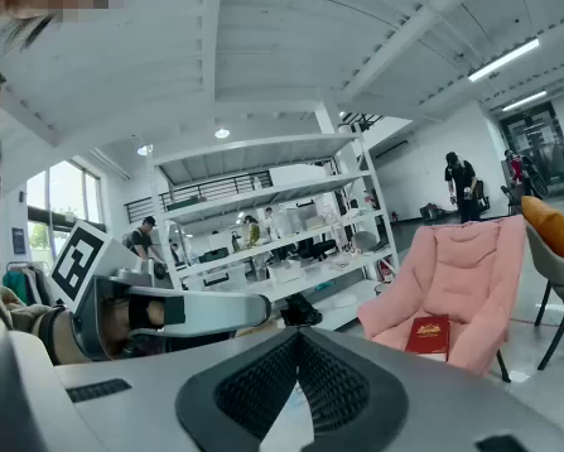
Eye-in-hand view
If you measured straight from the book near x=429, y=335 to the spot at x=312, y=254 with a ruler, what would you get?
2.16 m
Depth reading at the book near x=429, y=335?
0.60 m
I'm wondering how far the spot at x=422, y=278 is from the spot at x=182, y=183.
2.18 m
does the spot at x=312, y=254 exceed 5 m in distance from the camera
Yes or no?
No
